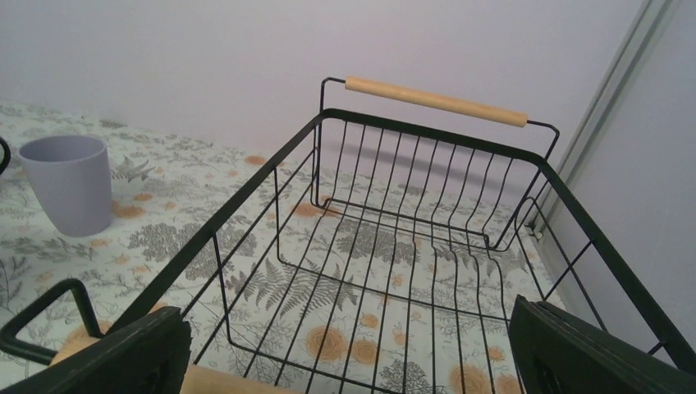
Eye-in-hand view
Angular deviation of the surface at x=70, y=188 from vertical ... 8°
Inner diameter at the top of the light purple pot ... 71 mm
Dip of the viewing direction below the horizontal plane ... 31°
